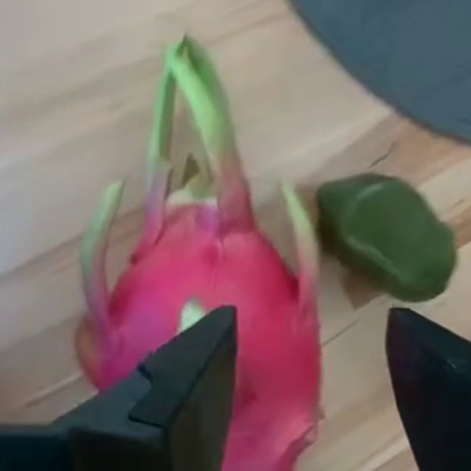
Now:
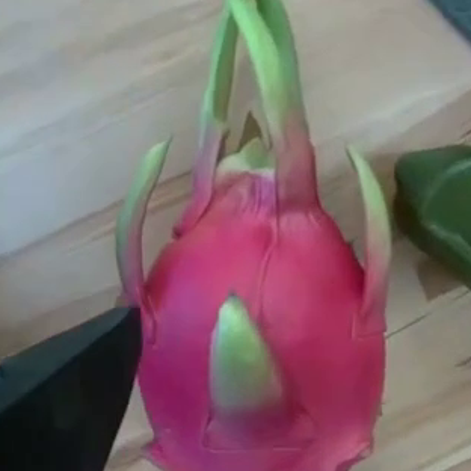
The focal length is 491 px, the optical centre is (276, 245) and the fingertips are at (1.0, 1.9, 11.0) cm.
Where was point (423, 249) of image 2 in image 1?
[346, 265]
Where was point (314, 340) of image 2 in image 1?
[261, 339]
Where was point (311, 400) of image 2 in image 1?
[262, 389]
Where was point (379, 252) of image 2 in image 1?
[309, 263]
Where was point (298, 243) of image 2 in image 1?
[239, 260]
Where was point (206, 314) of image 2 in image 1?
[165, 327]
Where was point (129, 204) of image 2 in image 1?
[90, 237]
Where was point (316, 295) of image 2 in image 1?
[258, 302]
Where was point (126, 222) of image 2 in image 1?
[89, 252]
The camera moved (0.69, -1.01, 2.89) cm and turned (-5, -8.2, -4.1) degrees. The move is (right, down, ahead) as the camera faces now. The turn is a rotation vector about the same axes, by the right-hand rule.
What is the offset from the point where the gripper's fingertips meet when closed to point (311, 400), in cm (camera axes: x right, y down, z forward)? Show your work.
Same point in image 1: (262, 389)
Lens distortion: small
Corrected for the turn = (262, 389) rotated by (5, 8.2, 4.1) degrees = (323, 345)
Disparity in y = 345 - 400 = -55 px
Pixels from centre = 345 - 245 = 100 px
Depth = (focal length · move down - pixels from centre · move ahead) / disparity = (491 · (-1.01) - 100 · 2.89) / (-55) = (-495.91 - 289) / (-55) = -784.91 / (-55) = 14.3 cm
Right of the camera = (x - centre x) · depth / focal length = (311 - 276) · 14.3 / 491 = 1.0 cm
Down from the camera = (y - centre y) · depth / focal length = (400 - 245) · 14.3 / 491 = 4.5 cm
Offset = (right, down, depth) - fingertips = (1.0, 4.5, 14.3) - (1.0, 1.9, 11.0) = (0.0, 2.6, 3.3) cm
Between the fingers? no
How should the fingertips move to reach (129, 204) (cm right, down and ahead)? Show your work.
Same point in image 1: (90, 237)
Lens distortion: small
Corrected for the turn = (90, 237) rotated by (5, 8.2, 4.1) degrees = (168, 185)
Disparity in x = 168 - 129 = 39 px
Pixels from centre = 168 - 276 = -108 px
Depth = (focal length · move right - pixels from centre · move ahead) / disparity = (491 · 0.69 - (-108) · 2.89) / 39 = (338.79 - (-312.12)) / 39 = 650.91 / 39 = 16.7 cm
Right of the camera = (x - centre x) · depth / focal length = (129 - 276) · 16.7 / 491 = -5.0 cm
Down from the camera = (y - centre y) · depth / focal length = (204 - 245) · 16.7 / 491 = -1.4 cm
Offset = (right, down, depth) - fingertips = (-5.0, -1.4, 16.7) - (1.0, 1.9, 11.0) = (-6.0, -3.3, 5.7) cm
Between the fingers? no
